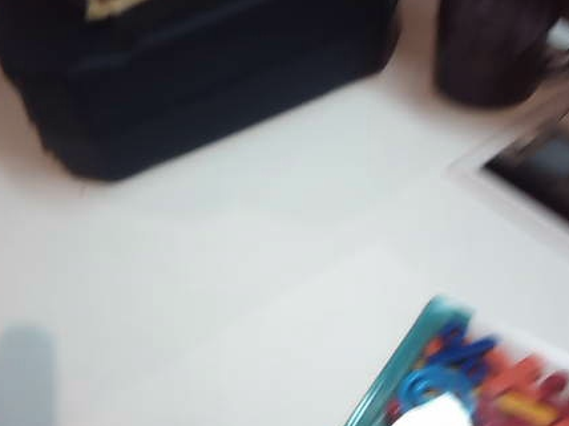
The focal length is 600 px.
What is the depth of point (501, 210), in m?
0.365
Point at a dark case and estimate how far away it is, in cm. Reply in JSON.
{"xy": [283, 23], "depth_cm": 39.4}
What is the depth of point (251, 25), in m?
0.386
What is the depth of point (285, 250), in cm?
36.8
